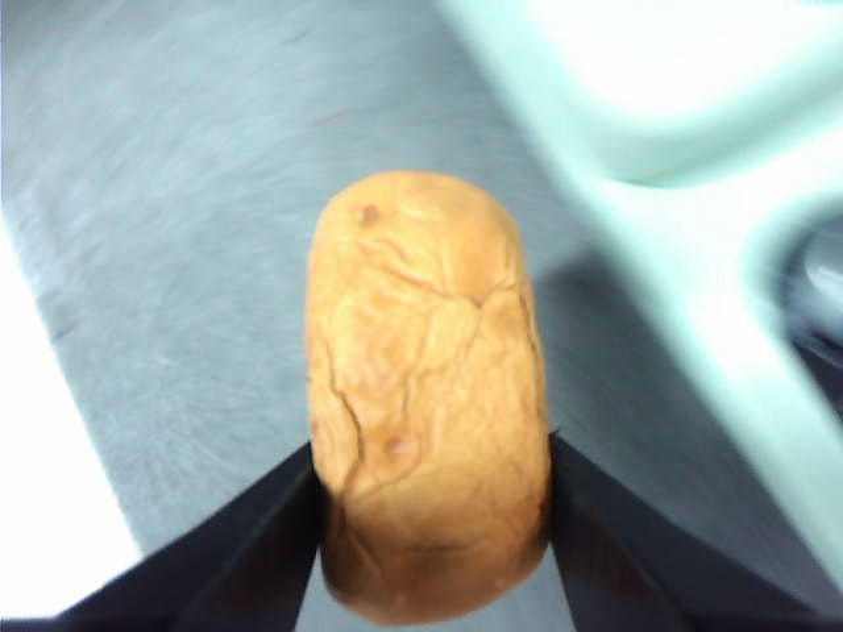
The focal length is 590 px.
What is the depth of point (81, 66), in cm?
27.8
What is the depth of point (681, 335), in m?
0.162
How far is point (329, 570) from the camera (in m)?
0.099
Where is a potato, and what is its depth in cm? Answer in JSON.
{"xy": [426, 369], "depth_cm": 9.9}
